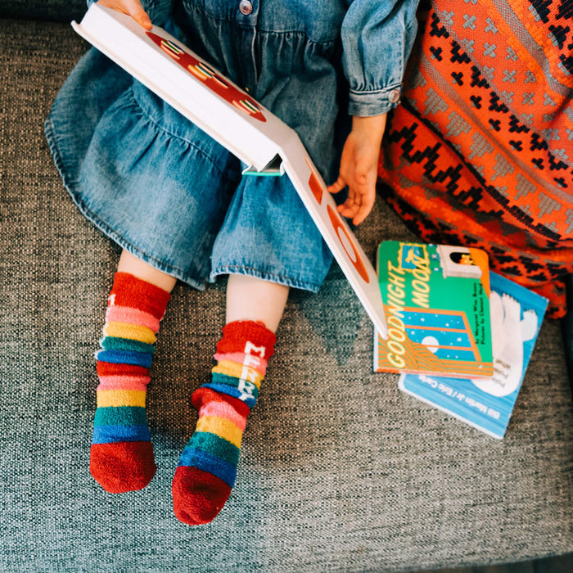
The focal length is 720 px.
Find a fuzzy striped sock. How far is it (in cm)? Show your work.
Position in the image: (125, 385)
Edges: (117, 492), (133, 276)
Span in the image = √((133 − 117)² + (492 − 276)²) = 217 px
True span ≈ 22.8 cm
Depth = focal length × true span ÷ span in the image = 720 × 22.8 ÷ 217 = 75.6 cm
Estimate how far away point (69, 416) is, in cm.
77.1
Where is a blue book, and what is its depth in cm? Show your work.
Position in the image: (507, 363)
Edges: (456, 417), (534, 294)
Span in the image = √((534 − 456)² + (417 − 294)²) = 146 px
True span ≈ 17.2 cm
Depth = focal length × true span ÷ span in the image = 720 × 17.2 ÷ 146 = 84.8 cm
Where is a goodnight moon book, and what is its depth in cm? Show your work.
Position in the image: (435, 311)
Edges: (420, 244), (448, 375)
Span in the image = √((448 − 420)² + (375 − 244)²) = 134 px
True span ≈ 15.9 cm
Depth = focal length × true span ÷ span in the image = 720 × 15.9 ÷ 134 = 85.4 cm
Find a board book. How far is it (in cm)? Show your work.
Position in the image: (232, 129)
Edges: (94, 4), (384, 316)
Span in the image = √((384 − 94)² + (316 − 4)²) = 426 px
True span ≈ 38.2 cm
Depth = focal length × true span ÷ span in the image = 720 × 38.2 ÷ 426 = 64.6 cm
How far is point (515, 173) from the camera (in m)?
0.808
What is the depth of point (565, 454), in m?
0.858
